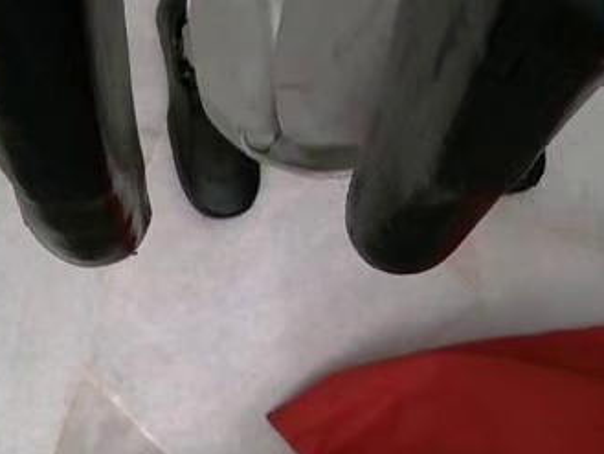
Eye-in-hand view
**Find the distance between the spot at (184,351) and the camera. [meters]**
0.613 meters

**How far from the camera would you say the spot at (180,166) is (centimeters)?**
60.0 centimeters

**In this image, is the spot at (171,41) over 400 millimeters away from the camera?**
yep

